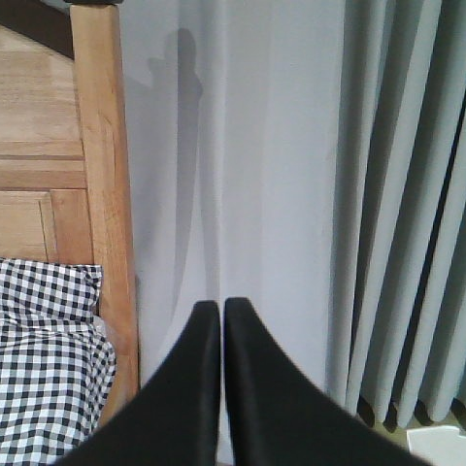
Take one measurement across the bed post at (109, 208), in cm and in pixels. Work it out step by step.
Real size ≈ 7.0 cm
Edge pixels: (89, 210), (130, 208)
Size in the image = √((130 − 89)² + (210 − 208)²) = 41 px
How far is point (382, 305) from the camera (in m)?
1.170
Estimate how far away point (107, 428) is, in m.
0.067
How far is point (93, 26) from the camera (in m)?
0.721
